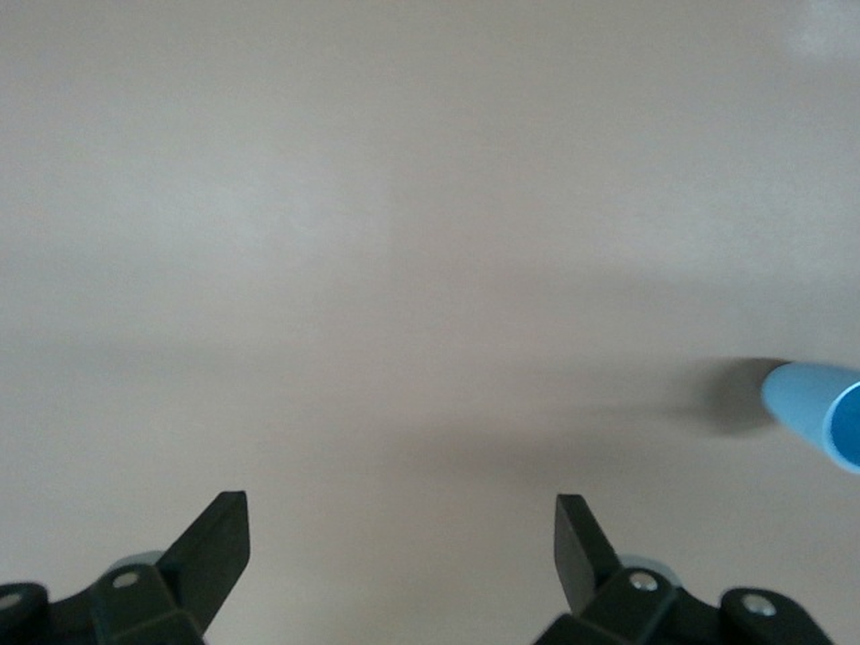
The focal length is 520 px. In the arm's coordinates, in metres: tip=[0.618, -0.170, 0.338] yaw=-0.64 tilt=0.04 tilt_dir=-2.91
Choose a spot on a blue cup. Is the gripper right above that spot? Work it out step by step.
Blue cup: at (813, 399)
Where the gripper would land: (433, 351)
Offset right in the picture: about 0.312 m
Offset up in the picture: about -0.031 m
Picture right, in the arm's axes = (cos(yaw), sin(yaw)) = (cos(-0.64), sin(-0.64)) = (0.802, -0.597)
Picture up, in the arm's axes = (-sin(yaw), cos(yaw)) = (0.597, 0.802)
Move = offset right * picture right + offset up * picture up = 0.312 * (0.802, -0.597) + (-0.031) * (0.597, 0.802) = (0.232, -0.211) m
New position = tip + move = (0.618, -0.170) + (0.232, -0.211) = (0.850, -0.381) m
Length of the move = sqrt(0.232^2 + (-0.211)^2) = 0.314 m
Lined up (within 0.02 m)? 0.314 >= 0.02, so no
